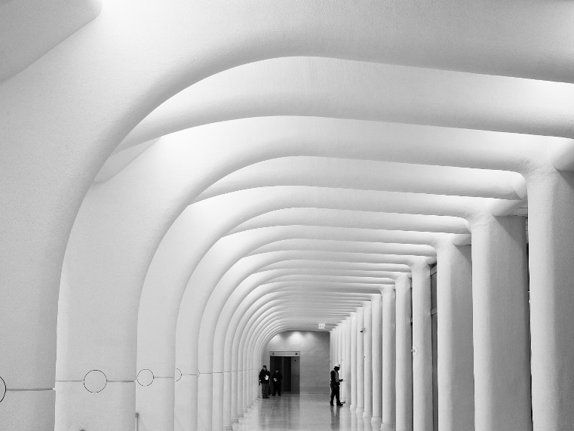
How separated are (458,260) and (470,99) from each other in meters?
8.17

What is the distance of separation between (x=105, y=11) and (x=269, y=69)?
7.70 ft

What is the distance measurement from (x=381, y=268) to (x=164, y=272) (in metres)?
10.4

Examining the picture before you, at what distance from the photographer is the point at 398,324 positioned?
22.6 m

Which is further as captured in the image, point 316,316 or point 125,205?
point 316,316

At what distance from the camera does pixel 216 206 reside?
13.9 meters

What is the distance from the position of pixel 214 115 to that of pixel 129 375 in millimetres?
3304

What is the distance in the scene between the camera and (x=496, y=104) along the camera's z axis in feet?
28.9

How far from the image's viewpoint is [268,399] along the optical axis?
46216 mm

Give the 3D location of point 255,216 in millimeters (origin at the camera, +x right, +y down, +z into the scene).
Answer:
(-555, 13, 14155)

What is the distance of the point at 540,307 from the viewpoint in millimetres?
10344

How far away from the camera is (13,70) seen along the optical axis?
5870 millimetres

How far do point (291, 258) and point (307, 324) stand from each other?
97.7 ft

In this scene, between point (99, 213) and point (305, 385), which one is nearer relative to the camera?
point (99, 213)

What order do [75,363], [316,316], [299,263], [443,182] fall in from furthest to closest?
[316,316] → [299,263] → [443,182] → [75,363]

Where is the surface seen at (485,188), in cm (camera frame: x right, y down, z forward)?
(300, -41, 1226)

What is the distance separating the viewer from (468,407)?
52.5ft

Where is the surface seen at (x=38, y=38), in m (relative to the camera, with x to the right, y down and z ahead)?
(-1.77, -1.27, 5.77)

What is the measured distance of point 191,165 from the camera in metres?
10.4

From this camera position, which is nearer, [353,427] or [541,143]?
[541,143]

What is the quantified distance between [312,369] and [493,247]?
4619cm

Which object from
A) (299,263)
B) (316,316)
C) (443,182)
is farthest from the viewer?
(316,316)

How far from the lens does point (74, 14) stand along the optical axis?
589 centimetres
